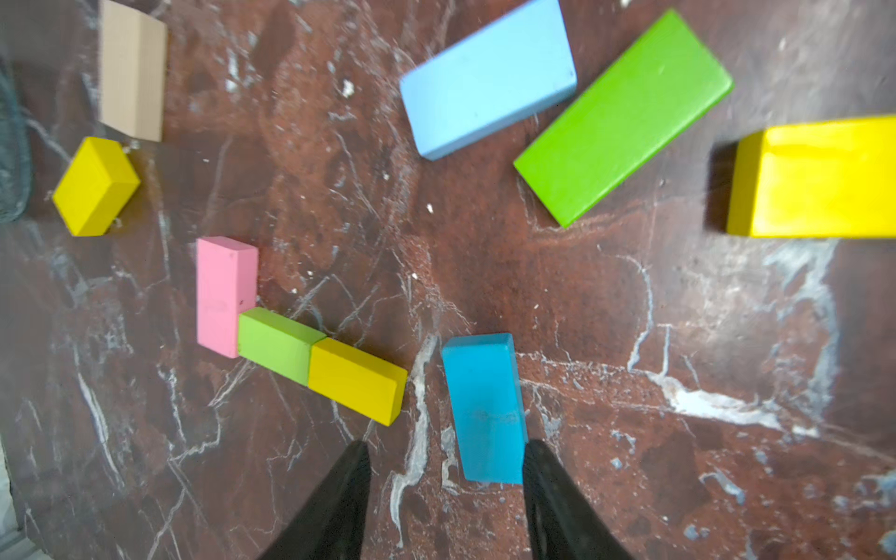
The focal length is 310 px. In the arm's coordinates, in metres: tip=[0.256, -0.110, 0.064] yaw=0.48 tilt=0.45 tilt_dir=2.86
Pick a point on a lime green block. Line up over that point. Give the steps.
Lime green block: pixel (667, 80)
Where the gripper would land: (479, 388)
Offset right in the image ≈ 0.057 m
Offset up in the image ≈ 0.106 m
Image right, in the arm's axes = (cos(yaw), sin(yaw)) = (cos(0.48), sin(0.48)) = (0.887, 0.462)
Image up, in the arm's axes = (-sin(yaw), cos(yaw)) = (-0.462, 0.887)
Move = offset right · image right + offset up · image up = 0.057 · (0.887, 0.462) + 0.106 · (-0.462, 0.887) = (0.002, 0.120) m
Goal = tip + move = (0.256, -0.110) + (0.002, 0.120) = (0.258, 0.010) m
Length of the move = √(0.002² + 0.120²) = 0.120 m
Lined up before moving (within 0.02 m)? 0.120 ≥ 0.02, so no
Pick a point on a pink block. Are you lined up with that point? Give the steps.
Pink block: pixel (225, 257)
Where the gripper would land: (479, 388)
Offset right in the image ≈ -0.139 m
Offset up in the image ≈ 0.049 m
Image right, in the arm's axes = (cos(yaw), sin(yaw)) = (cos(0.48), sin(0.48)) = (0.887, 0.462)
Image up, in the arm's axes = (-sin(yaw), cos(yaw)) = (-0.462, 0.887)
Move = offset right · image right + offset up · image up = -0.139 · (0.887, 0.462) + 0.049 · (-0.462, 0.887) = (-0.146, -0.021) m
Goal = tip + move = (0.256, -0.110) + (-0.146, -0.021) = (0.110, -0.131) m
Length of the move = √((-0.146)² + (-0.021)²) = 0.148 m
Lined up (within 0.02 m)? 0.148 ≥ 0.02, so no
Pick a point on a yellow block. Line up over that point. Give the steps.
Yellow block: pixel (813, 185)
Where the gripper would land: (479, 388)
Offset right in the image ≈ 0.096 m
Offset up in the image ≈ 0.075 m
Image right, in the arm's axes = (cos(yaw), sin(yaw)) = (cos(0.48), sin(0.48)) = (0.887, 0.462)
Image up, in the arm's axes = (-sin(yaw), cos(yaw)) = (-0.462, 0.887)
Move = offset right · image right + offset up · image up = 0.096 · (0.887, 0.462) + 0.075 · (-0.462, 0.887) = (0.051, 0.111) m
Goal = tip + move = (0.256, -0.110) + (0.051, 0.111) = (0.307, 0.001) m
Length of the move = √(0.051² + 0.111²) = 0.122 m
Lined up before moving (within 0.02 m)? 0.122 ≥ 0.02, so no
